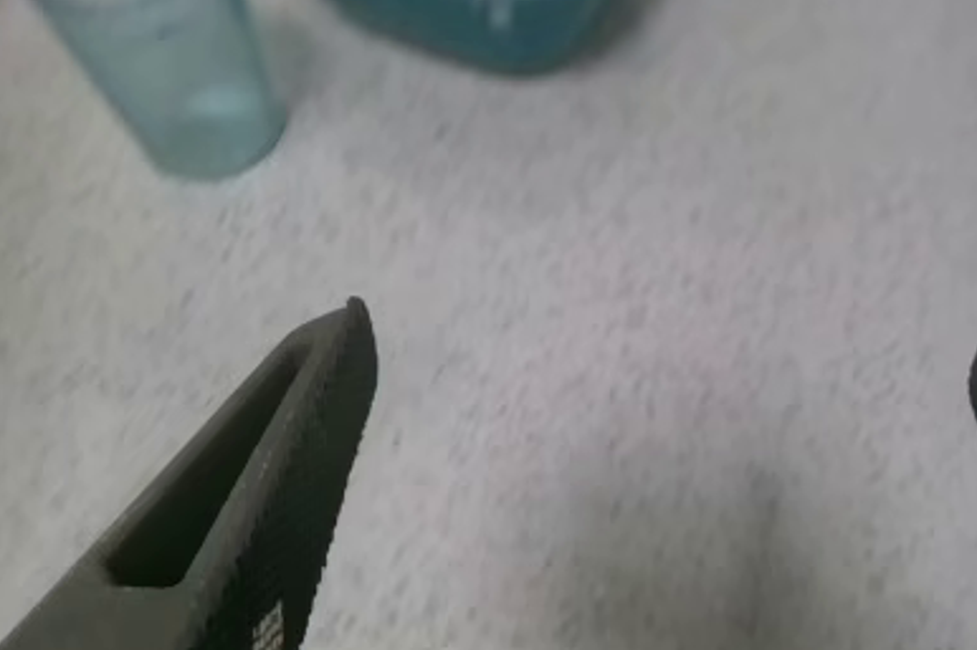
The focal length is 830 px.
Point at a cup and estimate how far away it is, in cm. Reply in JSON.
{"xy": [155, 34], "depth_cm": 33.7}
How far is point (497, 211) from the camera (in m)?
0.417
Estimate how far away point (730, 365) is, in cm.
38.3
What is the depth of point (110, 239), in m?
0.397
